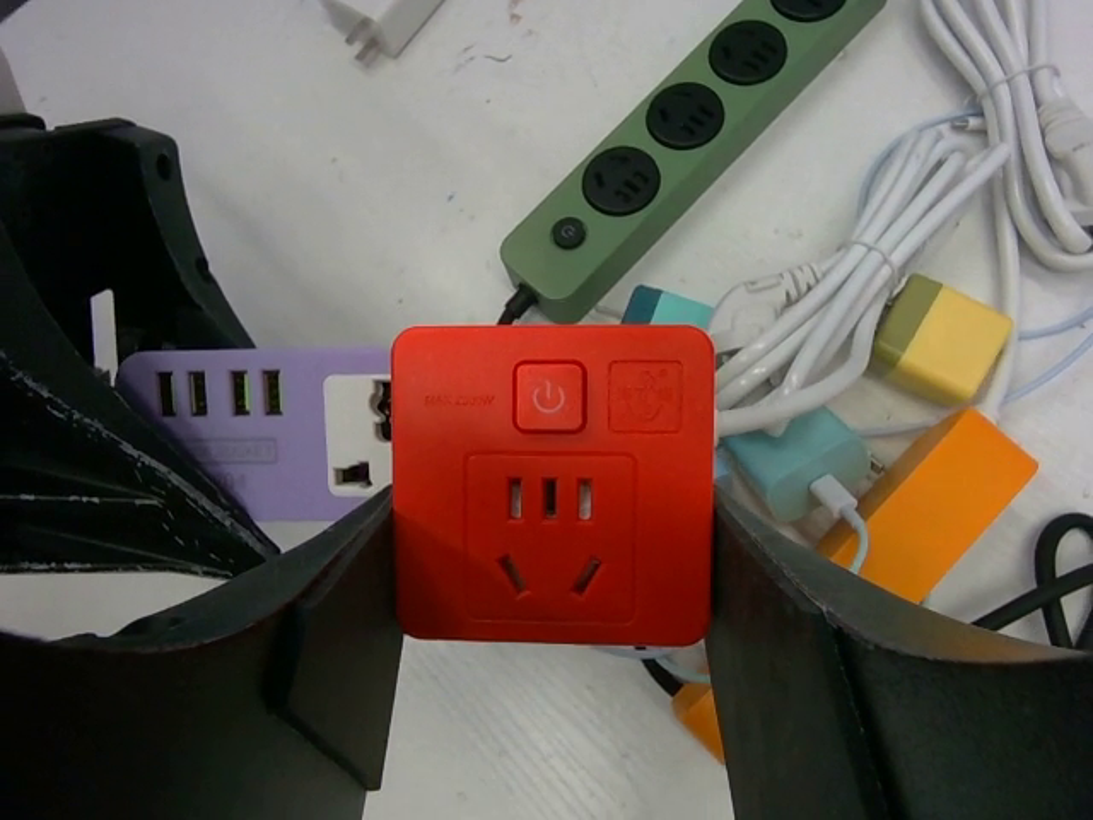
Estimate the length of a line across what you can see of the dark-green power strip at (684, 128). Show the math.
Real size ≈ 5.0 cm
Edges: (651, 95), (725, 168)
Apparent size = sqrt((725 - 651)^2 + (168 - 95)^2) = 104 px
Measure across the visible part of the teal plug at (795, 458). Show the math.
Real size ≈ 4.2 cm
Edges: (749, 485), (847, 429)
Apparent size = sqrt((847 - 749)^2 + (485 - 429)^2) = 113 px
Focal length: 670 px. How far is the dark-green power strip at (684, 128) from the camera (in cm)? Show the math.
Distance = focal length * real size / apparent size = 670 * 5.0 / 104 = 32.2 cm
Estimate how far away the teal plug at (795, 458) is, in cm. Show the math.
Distance = focal length * real size / apparent size = 670 * 4.2 / 113 = 24.9 cm
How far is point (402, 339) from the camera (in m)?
0.12
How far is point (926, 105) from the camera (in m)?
0.33
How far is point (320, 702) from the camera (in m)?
0.09
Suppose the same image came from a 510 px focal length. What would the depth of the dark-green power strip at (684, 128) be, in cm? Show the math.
Distance = focal length * real size / apparent size = 510 * 5.0 / 104 = 24.5 cm
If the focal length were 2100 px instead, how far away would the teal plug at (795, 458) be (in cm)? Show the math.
Distance = focal length * real size / apparent size = 2100 * 4.2 / 113 = 78.1 cm
